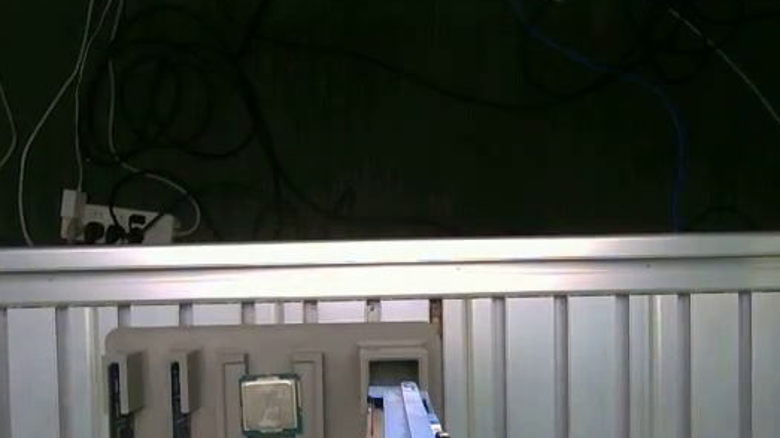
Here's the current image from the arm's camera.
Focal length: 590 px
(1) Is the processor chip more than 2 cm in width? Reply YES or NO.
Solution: YES
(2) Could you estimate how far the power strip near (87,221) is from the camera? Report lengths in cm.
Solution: 118.0 cm
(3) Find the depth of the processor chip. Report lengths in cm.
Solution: 35.4 cm
